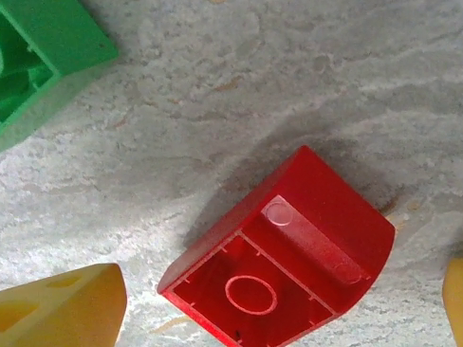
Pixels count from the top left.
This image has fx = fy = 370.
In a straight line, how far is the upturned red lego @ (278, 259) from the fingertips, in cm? About 1.6 cm straight-line.
